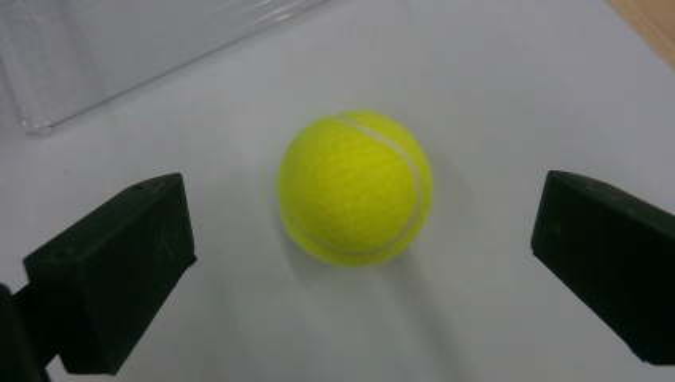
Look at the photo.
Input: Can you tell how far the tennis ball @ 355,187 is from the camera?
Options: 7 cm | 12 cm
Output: 12 cm
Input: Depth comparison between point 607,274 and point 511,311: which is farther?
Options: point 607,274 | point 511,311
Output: point 511,311
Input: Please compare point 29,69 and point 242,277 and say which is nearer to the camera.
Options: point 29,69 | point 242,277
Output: point 242,277
